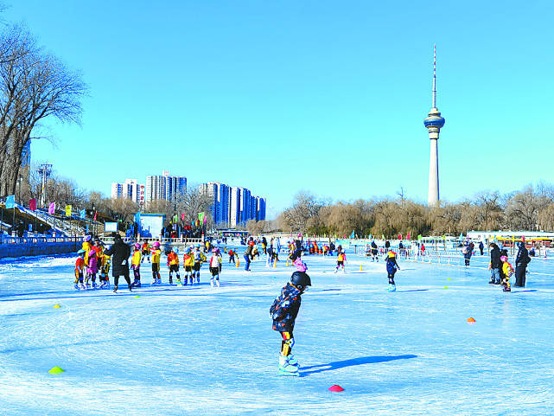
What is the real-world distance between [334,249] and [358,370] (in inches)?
1424

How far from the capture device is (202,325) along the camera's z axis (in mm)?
8891

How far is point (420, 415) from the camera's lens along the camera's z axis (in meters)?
4.41

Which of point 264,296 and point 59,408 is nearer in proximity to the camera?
point 59,408

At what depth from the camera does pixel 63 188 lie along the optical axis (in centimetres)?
7444

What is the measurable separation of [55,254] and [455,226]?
52.1 m

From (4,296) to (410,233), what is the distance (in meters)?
58.6

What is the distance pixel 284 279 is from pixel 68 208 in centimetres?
2807

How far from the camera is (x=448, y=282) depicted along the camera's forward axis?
59.1ft

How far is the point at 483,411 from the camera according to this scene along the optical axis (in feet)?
14.9

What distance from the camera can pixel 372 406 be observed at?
468cm

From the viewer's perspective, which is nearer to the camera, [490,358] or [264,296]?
[490,358]

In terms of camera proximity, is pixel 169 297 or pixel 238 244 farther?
pixel 238 244

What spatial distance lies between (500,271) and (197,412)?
14.0 metres

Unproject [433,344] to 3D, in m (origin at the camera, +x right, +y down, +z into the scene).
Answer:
(2.37, 2.07, 7.43)

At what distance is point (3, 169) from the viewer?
3834 centimetres

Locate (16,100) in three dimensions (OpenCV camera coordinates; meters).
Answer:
(-17.96, -7.40, 33.88)

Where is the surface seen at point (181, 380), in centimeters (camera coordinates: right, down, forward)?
(-107, 193, 550)

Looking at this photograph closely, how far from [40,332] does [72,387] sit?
3.42 m

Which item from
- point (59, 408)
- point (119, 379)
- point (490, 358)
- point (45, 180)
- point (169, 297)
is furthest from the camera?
point (45, 180)

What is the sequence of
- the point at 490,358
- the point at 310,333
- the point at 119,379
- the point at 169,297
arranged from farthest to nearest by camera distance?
the point at 169,297, the point at 310,333, the point at 490,358, the point at 119,379

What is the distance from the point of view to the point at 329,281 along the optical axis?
1791 cm

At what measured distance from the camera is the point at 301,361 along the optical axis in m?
6.37
